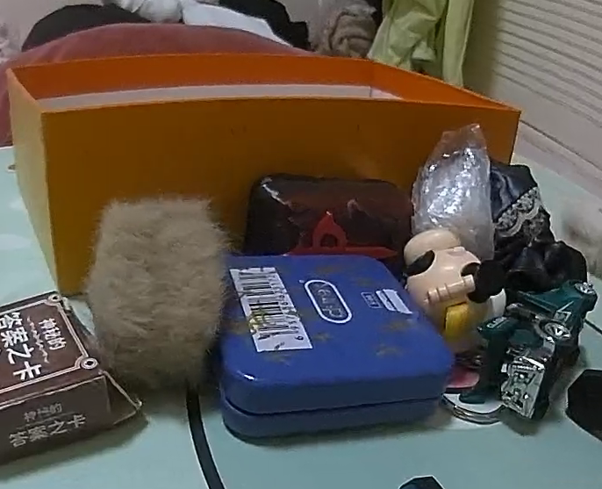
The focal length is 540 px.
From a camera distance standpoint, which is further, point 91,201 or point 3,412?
point 91,201

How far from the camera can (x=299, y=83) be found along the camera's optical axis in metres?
0.318

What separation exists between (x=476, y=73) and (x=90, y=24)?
81.3 cm

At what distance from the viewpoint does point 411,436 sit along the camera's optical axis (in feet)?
0.461

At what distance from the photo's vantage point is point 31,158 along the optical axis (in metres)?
0.181

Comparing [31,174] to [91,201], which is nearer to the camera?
[91,201]

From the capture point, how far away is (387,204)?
0.190 m

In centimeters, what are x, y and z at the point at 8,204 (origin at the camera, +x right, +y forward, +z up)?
(-14.1, 23.9, 2.4)

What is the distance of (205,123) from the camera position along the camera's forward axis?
0.547 ft

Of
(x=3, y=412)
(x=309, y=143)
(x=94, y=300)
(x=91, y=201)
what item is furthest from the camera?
(x=309, y=143)

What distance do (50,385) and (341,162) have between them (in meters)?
0.132

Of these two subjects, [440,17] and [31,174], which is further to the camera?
[440,17]

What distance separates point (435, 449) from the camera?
138 millimetres

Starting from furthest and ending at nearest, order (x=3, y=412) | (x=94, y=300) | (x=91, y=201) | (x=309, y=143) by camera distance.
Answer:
(x=309, y=143)
(x=91, y=201)
(x=94, y=300)
(x=3, y=412)

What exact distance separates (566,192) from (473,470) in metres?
0.356

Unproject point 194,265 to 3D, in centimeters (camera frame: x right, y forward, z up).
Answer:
(-2.7, 13.5, -0.5)

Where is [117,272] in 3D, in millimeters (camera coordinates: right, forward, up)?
(-46, 130, -7)

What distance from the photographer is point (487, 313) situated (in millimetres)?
159

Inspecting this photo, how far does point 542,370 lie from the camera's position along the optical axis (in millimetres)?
142

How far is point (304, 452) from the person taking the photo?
0.129 metres

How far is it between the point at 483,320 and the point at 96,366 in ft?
0.367

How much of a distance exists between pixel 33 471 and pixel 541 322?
0.483 feet
